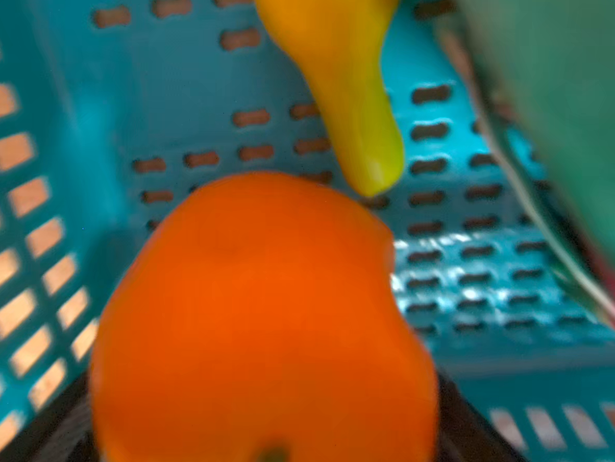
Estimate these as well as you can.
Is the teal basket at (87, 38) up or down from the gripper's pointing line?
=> up
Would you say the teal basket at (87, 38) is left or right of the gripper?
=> left
